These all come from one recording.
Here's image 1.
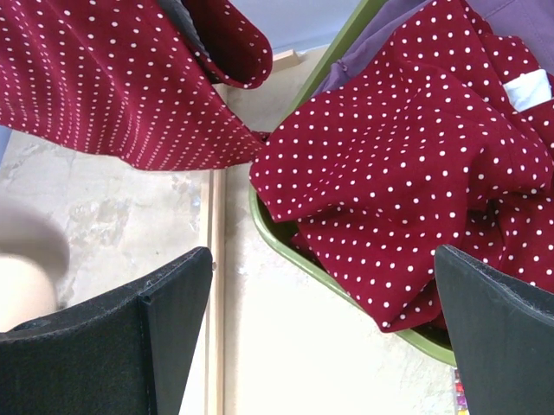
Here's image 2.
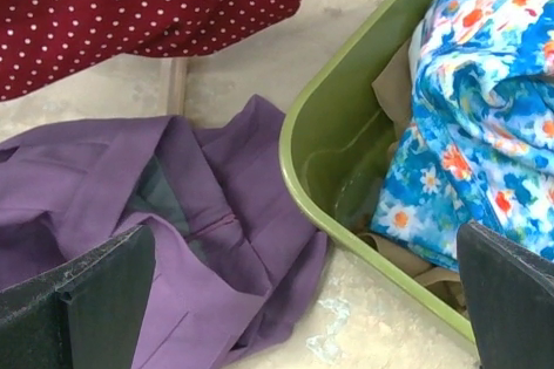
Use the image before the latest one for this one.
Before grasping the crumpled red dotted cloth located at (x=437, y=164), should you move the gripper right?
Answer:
yes
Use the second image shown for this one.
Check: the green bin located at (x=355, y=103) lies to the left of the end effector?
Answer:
no
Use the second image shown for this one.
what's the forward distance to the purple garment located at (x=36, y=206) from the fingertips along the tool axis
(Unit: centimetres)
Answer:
Something like 15.6 centimeters.
